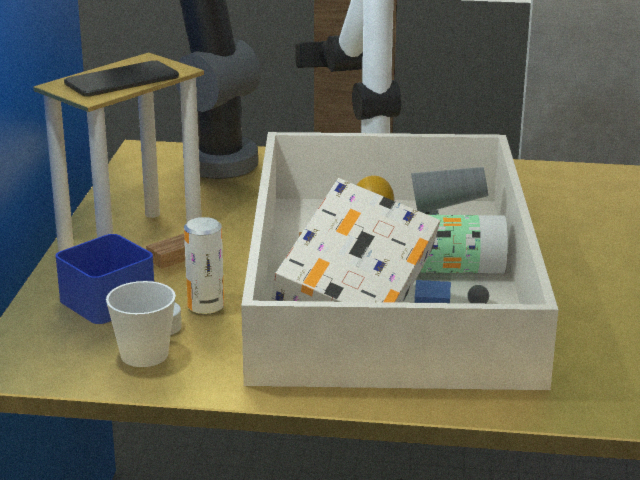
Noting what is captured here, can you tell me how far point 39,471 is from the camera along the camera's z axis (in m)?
2.281

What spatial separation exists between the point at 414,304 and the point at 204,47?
78.4cm

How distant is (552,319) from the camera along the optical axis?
1617 millimetres

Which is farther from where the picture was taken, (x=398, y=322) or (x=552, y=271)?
(x=552, y=271)

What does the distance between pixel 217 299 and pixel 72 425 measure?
2.514 feet

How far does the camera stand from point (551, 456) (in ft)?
9.403

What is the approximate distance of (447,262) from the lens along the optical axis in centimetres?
190.8

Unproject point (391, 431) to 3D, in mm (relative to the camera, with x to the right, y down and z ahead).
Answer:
(90, 240, 1602)

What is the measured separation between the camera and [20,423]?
7.102 ft

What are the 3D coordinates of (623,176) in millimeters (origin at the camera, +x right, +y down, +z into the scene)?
(545, -114, 2295)

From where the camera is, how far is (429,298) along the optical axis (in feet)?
5.838

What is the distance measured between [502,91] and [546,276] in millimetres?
3440

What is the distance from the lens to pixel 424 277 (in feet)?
6.356

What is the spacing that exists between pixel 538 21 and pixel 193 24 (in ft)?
3.212

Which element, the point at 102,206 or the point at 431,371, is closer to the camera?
the point at 431,371

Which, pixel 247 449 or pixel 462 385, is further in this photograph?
pixel 247 449

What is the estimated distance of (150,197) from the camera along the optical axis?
6.938ft
